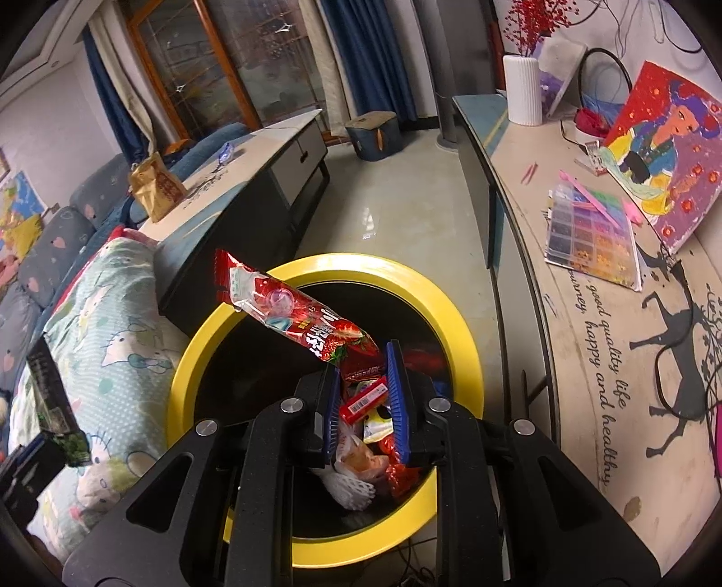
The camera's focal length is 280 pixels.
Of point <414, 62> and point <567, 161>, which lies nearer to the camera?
Point <567, 161>.
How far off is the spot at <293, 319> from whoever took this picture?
About 12.0 centimeters.
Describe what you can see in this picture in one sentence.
In a living room, a gripper holds a red wrapper over a yellow-rimmed bin with rubbish inside, with a sofa and a cartoon-patterned cover on the left and a decorated table with a colourful painting on the right.
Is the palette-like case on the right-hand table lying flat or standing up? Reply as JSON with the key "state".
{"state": "lying flat"}
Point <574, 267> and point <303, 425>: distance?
About 32.9 centimeters.
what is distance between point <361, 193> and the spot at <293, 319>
About 130.7 centimeters.
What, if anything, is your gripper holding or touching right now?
Your gripper is holding a shiny red snack wrapper between its blue-lined jaws.
